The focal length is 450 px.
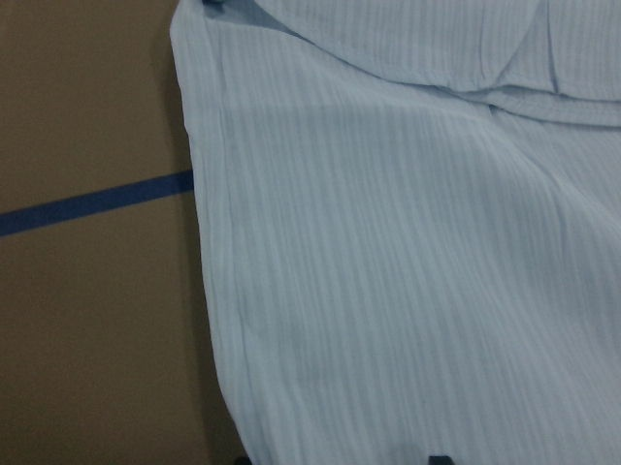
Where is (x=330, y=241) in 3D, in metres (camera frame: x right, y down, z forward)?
(0.008, 0.003, 0.192)

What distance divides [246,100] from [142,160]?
0.054 m

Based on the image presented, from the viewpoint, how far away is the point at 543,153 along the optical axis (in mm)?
226

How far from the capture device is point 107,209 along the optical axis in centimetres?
18.9

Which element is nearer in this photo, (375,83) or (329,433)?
(329,433)

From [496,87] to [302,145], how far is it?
0.110 m

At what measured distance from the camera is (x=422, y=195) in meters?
0.206

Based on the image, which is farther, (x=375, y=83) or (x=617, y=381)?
(x=375, y=83)

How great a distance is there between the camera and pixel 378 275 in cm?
18.8

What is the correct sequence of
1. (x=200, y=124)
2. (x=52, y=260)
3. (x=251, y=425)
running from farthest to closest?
(x=200, y=124), (x=52, y=260), (x=251, y=425)

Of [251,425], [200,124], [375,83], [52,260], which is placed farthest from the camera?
[375,83]

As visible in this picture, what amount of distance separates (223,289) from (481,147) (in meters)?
0.136

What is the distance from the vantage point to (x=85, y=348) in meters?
0.169

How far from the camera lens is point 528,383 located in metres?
0.179

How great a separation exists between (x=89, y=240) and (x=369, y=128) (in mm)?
131

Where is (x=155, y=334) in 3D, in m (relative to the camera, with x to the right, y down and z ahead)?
(-0.060, 0.038, 0.174)

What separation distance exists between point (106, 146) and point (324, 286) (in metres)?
0.114

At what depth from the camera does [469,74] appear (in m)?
0.234

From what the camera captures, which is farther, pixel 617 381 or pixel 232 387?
pixel 617 381

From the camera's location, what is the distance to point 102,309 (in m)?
0.175

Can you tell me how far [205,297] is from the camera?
0.592 ft

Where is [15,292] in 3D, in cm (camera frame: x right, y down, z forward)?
(-11.4, 2.2, 17.4)
